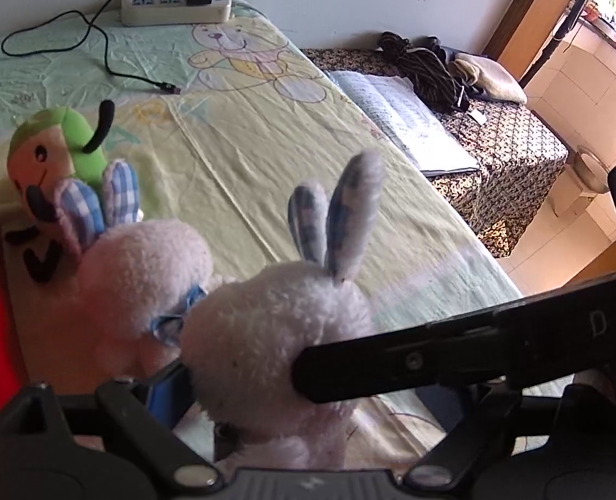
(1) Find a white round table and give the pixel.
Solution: I don't see the white round table anywhere in the frame.
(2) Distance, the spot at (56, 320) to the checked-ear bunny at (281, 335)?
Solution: 20.1 cm
